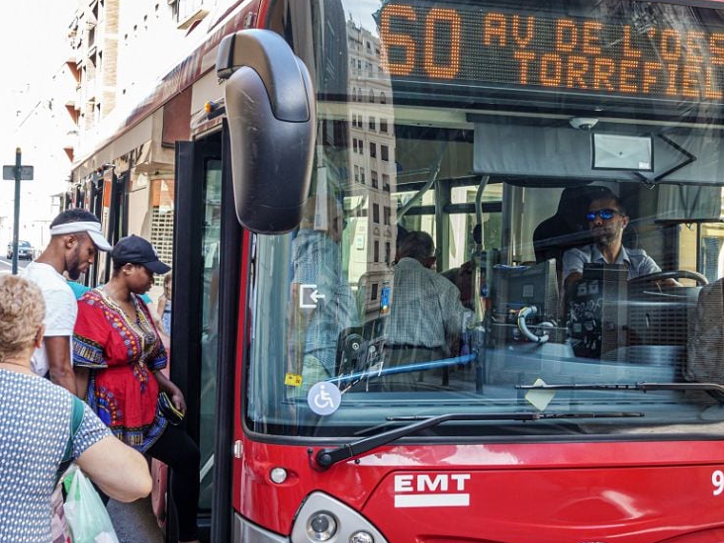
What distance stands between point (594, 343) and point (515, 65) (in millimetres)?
1093

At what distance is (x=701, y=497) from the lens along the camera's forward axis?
4.34 m

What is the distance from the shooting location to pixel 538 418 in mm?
4209

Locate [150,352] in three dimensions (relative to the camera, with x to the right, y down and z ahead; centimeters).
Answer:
(-107, 41, 596)

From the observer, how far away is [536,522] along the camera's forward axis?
416cm

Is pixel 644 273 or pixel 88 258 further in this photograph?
pixel 88 258

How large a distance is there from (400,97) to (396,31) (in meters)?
0.23

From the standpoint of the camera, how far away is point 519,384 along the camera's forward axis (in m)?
4.30

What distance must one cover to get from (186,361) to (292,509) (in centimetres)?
207

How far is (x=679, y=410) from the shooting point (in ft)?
14.4

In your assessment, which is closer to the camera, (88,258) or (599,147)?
(599,147)

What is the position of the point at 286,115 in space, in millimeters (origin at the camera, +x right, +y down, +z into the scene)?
(-235, -486, 3669)

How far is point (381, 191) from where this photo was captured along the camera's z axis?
4212 millimetres

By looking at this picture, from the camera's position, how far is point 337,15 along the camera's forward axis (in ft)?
13.7

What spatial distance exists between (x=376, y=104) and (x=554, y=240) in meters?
0.89

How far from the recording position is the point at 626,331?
4546mm

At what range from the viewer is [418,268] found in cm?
432

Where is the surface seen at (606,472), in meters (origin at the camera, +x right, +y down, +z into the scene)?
(0.88, 0.72, 4.23)

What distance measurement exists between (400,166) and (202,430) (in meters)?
2.51

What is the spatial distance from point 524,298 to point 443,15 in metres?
1.09
